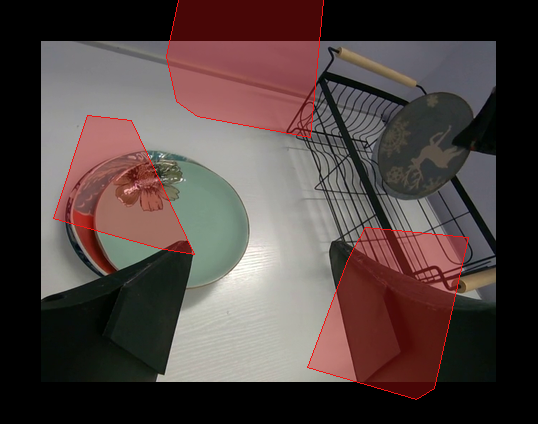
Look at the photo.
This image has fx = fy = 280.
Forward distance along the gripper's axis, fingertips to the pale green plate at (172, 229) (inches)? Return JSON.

{"answer_in": 5.2}

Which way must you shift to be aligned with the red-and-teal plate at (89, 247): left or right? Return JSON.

{"answer": "left"}

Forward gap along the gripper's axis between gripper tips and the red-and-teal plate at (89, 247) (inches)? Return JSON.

{"answer_in": 3.3}

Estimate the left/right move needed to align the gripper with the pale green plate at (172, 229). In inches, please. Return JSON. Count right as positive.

{"right_in": -4.8}

